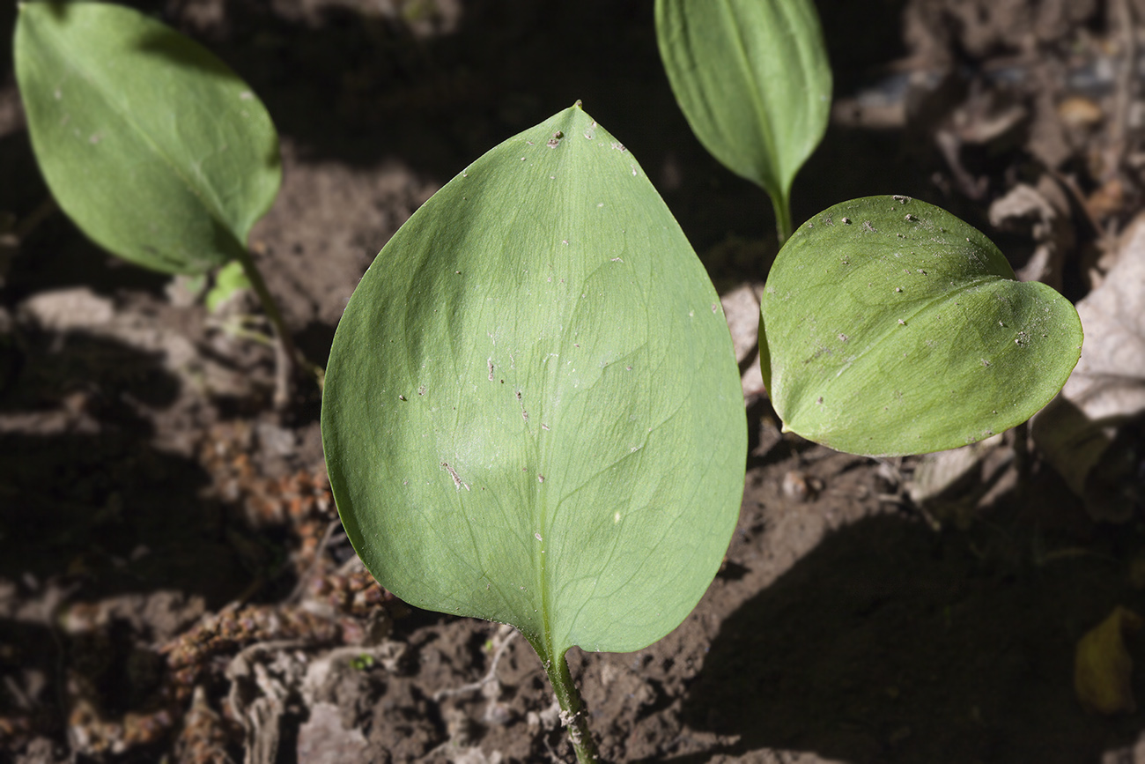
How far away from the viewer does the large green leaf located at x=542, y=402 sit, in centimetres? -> That's 13.4 cm.
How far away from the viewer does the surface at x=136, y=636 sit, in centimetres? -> That's 18.5 cm.
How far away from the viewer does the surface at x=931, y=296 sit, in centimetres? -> That's 13.5 cm.
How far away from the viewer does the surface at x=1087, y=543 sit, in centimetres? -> That's 18.6 cm.
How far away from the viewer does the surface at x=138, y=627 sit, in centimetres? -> That's 18.6 cm.
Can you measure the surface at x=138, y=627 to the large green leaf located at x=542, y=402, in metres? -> Straight line: 0.095 m.
